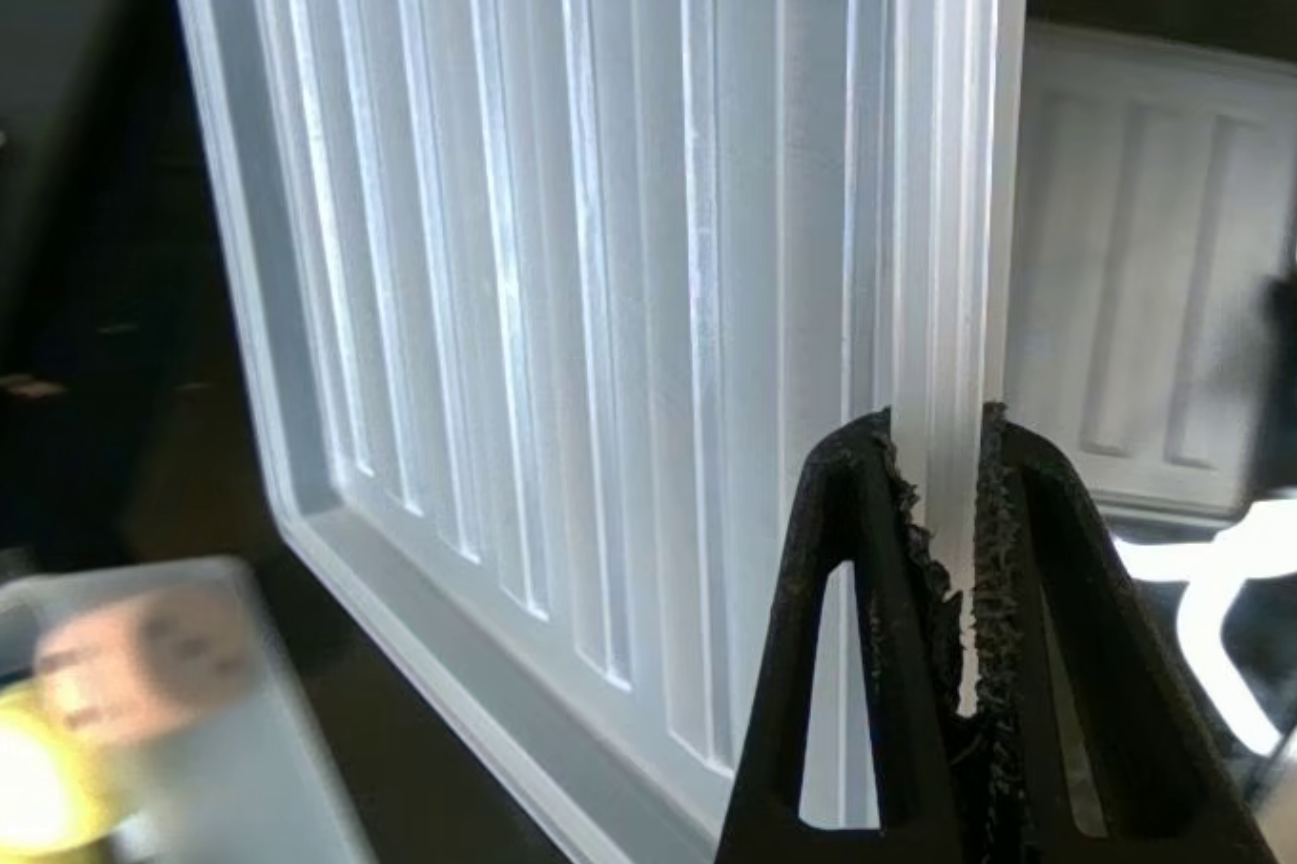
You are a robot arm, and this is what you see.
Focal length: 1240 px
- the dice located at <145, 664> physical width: 4.9 cm
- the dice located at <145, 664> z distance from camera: 43.0 cm
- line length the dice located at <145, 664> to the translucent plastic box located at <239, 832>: 6.8 cm
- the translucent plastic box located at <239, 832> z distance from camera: 43.9 cm
